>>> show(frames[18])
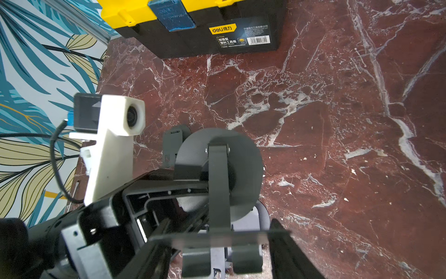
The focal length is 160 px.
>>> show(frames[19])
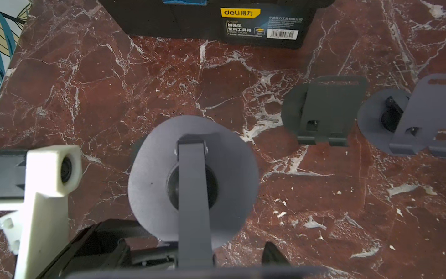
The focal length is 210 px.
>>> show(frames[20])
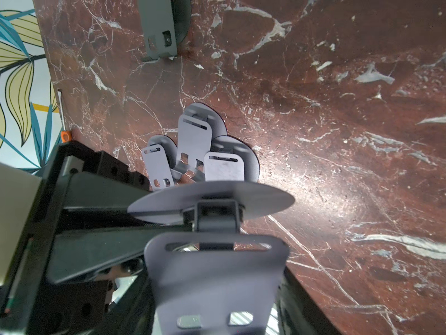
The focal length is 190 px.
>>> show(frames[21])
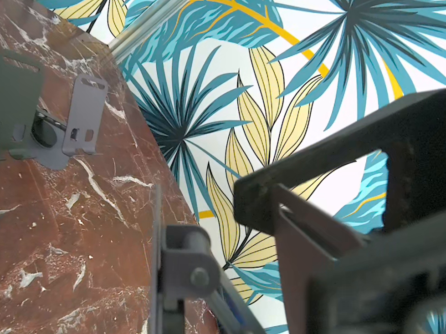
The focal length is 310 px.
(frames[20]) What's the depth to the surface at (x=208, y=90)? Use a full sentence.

The surface at (x=208, y=90) sits 9.7 in from the camera.

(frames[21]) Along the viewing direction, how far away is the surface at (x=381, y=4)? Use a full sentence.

Along the camera's viewing axis, the surface at (x=381, y=4) is 25.8 in out.

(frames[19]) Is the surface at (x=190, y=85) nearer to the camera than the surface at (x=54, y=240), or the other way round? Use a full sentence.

In the comparison between the surface at (x=54, y=240) and the surface at (x=190, y=85), the closer to the camera is the surface at (x=54, y=240).

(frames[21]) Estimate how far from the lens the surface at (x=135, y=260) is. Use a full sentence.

The camera sees the surface at (x=135, y=260) at a depth of 15.6 in.

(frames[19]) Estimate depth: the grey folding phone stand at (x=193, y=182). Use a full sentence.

As far as I can tell, the grey folding phone stand at (x=193, y=182) is 4.4 in from the camera.

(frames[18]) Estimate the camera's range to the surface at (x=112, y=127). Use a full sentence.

As far as I can tell, the surface at (x=112, y=127) is 5.0 in from the camera.

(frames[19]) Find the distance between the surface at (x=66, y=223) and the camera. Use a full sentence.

The z-distance from the camera to the surface at (x=66, y=223) is 6.2 in.

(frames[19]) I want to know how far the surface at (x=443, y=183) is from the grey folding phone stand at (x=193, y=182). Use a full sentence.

The grey folding phone stand at (x=193, y=182) lies at a distance from the surface at (x=443, y=183) of about 13.2 in.

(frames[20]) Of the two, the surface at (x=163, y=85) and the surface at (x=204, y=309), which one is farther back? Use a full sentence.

Of the two, the surface at (x=163, y=85) and the surface at (x=204, y=309), the farther is the surface at (x=163, y=85).

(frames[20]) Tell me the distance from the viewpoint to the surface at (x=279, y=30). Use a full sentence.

The distance from the camera to the surface at (x=279, y=30) is 7.3 in.

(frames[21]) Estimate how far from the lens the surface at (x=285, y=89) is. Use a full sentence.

The distance from the camera to the surface at (x=285, y=89) is 27.1 in.

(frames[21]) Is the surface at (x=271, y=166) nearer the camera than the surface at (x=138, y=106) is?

Yes.

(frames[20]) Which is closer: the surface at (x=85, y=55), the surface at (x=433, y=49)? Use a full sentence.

Of the surface at (x=85, y=55) and the surface at (x=433, y=49), the camera is closer to the surface at (x=433, y=49).

